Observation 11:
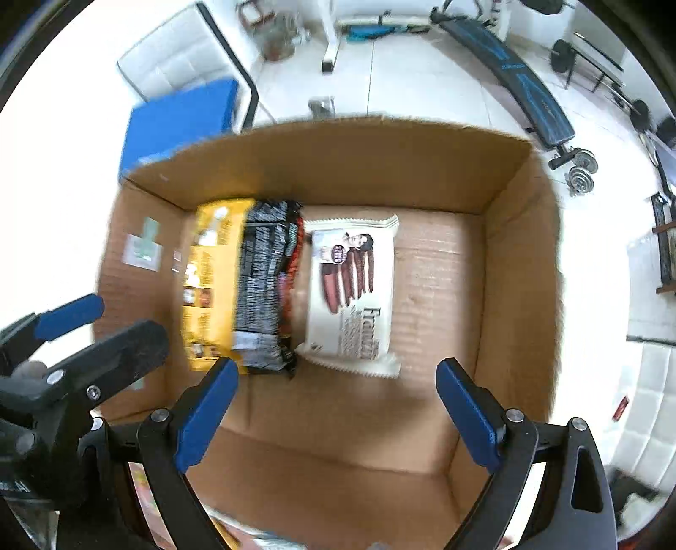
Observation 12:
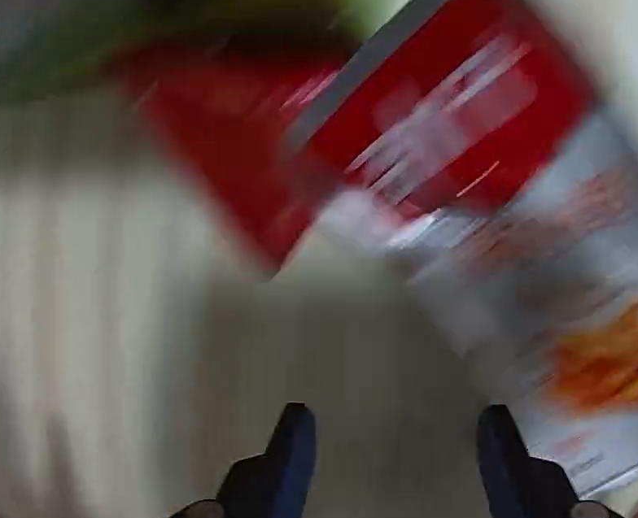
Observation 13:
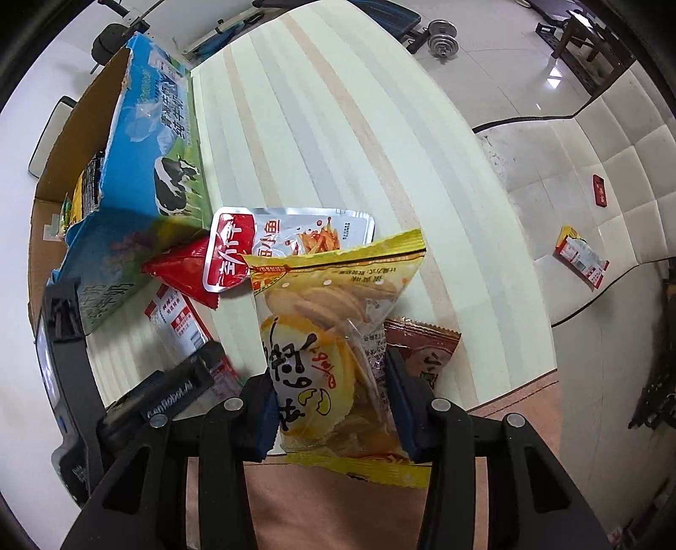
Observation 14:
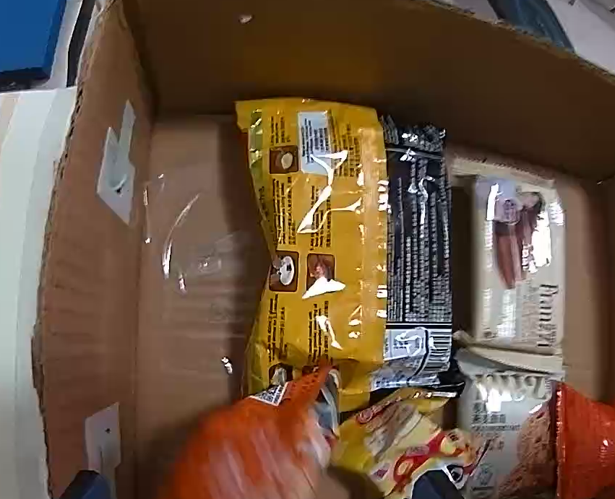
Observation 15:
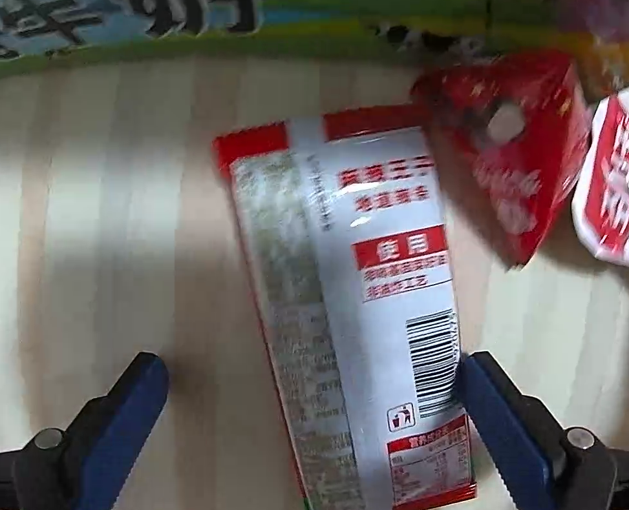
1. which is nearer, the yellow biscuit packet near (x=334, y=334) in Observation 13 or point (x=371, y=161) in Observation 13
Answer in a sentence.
In the comparison between the yellow biscuit packet near (x=334, y=334) in Observation 13 and point (x=371, y=161) in Observation 13, the closer to the camera is the yellow biscuit packet near (x=334, y=334) in Observation 13.
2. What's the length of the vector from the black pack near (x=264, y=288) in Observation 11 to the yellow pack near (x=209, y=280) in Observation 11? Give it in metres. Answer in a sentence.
The actual distance between the black pack near (x=264, y=288) in Observation 11 and the yellow pack near (x=209, y=280) in Observation 11 is close to 0.061 metres.
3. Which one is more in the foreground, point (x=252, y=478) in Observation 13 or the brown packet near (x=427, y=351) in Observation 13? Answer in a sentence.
Of point (x=252, y=478) in Observation 13 and the brown packet near (x=427, y=351) in Observation 13, the shallower in depth is the brown packet near (x=427, y=351) in Observation 13.
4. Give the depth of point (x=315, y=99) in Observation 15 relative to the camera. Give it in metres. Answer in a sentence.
From where the picture was taken, point (x=315, y=99) in Observation 15 is about 0.105 metres away.
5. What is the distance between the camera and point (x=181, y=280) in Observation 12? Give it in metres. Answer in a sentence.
The scene depth at point (x=181, y=280) in Observation 12 is 0.138 metres.
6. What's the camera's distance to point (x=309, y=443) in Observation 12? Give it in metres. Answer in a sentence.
Relative to the camera, point (x=309, y=443) in Observation 12 sits at a depth of 0.108 metres.
